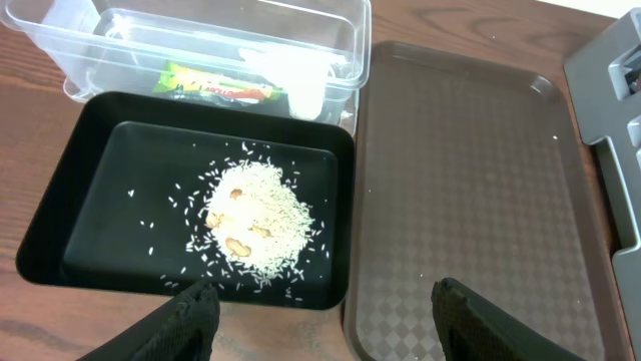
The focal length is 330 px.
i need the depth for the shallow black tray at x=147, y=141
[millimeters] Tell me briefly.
Estimated at 347 mm.

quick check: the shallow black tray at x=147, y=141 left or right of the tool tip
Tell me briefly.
Left, judging by the image.

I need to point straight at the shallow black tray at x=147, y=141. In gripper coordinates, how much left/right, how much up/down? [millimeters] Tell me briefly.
Shift 188 mm to the left and 43 mm down.

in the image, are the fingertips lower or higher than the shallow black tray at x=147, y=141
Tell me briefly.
The fingertips are lower in the image.

